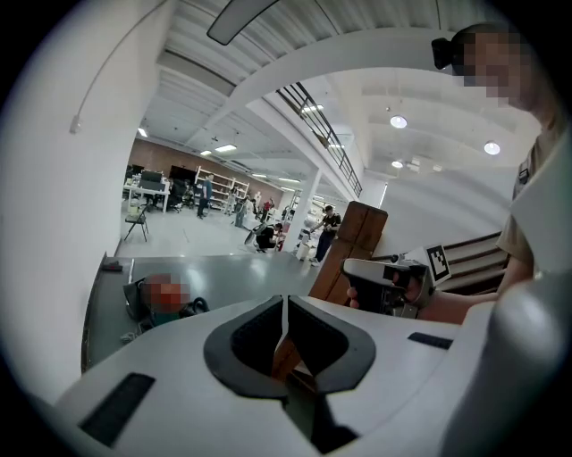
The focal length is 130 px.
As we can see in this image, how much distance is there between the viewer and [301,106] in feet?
7.486

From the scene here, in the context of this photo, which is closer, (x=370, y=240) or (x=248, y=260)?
(x=370, y=240)

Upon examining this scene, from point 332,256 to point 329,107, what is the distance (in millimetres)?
5431

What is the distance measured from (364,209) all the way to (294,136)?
8.427ft

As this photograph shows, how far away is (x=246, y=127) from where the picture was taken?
261.3 cm

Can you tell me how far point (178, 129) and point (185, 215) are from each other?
10.001ft

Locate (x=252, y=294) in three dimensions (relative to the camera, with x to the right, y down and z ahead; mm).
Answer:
(-439, 829, 1617)

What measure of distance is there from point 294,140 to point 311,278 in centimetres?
278.3

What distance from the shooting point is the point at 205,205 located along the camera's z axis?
471.3 cm

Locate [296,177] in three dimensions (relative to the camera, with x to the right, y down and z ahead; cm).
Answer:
(38.5, -215.1, 519.3)

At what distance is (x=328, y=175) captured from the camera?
3.729 meters

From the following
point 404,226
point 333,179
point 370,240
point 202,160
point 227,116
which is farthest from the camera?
point 202,160

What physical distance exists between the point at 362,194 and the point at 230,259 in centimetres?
779.8

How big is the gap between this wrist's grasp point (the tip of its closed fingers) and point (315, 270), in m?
3.176

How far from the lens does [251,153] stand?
14.970 ft

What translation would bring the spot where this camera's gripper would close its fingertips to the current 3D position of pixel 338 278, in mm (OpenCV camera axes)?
(202, 144, 405)

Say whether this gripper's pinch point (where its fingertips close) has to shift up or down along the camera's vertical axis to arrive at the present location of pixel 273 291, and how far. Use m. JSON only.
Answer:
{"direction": "down", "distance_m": 0.821}

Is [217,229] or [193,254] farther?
[217,229]

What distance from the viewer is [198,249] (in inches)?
105.71

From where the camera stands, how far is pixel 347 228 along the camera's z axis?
497 mm

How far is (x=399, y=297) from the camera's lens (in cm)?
17.4

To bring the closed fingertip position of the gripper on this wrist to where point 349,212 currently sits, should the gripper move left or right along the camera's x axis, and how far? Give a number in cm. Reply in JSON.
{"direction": "right", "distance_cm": 23.5}

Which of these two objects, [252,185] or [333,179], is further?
[252,185]

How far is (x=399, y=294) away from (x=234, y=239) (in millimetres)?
4224

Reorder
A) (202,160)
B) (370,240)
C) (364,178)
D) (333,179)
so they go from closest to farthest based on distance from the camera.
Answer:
1. (370,240)
2. (333,179)
3. (202,160)
4. (364,178)

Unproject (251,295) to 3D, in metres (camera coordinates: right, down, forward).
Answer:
(-0.445, 0.831, 1.594)

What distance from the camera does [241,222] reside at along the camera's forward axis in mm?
5521
